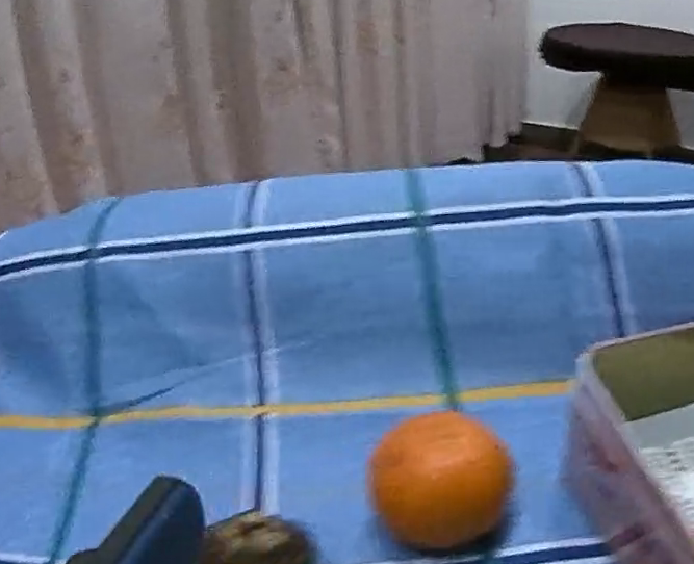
The distance of the surface at (307, 145) from the surface at (375, 490) is about 1200 millimetres.
By my estimate, the surface at (307, 145) is 1336 millimetres from the camera.
The range from the camera to the surface at (68, 463) is 244 millimetres.
